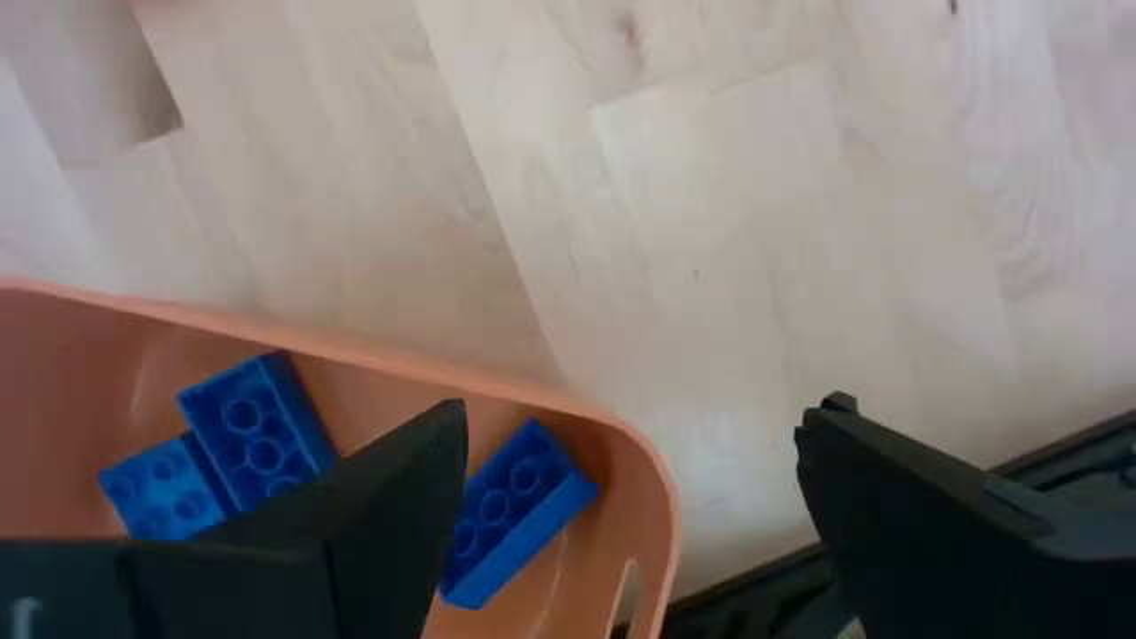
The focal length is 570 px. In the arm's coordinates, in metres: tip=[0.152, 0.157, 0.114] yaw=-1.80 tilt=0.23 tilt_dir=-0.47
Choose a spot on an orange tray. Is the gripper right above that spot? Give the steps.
Orange tray: pixel (73, 384)
Going straight down, the gripper lands at: (580, 325)
Error right in the image ~ -0.172 m
Error up in the image ~ -0.014 m
Image right, in the arm's axes = (cos(yaw), sin(yaw)) = (cos(-1.80), sin(-1.80)) = (-0.227, -0.974)
Image up, in the arm's axes = (-sin(yaw), cos(yaw)) = (0.974, -0.227)
Move = error right * image right + error up * image up = -0.172 * (-0.227, -0.974) + (-0.014) * (0.974, -0.227) = (0.025, 0.171) m
Goal = tip + move = (0.152, 0.157) + (0.025, 0.171) = (0.177, 0.328) m
Distance to move = sqrt(0.025**2 + 0.171**2) = 0.173 m
Lined up (within 0.02 m)? 0.173 >= 0.02, so no
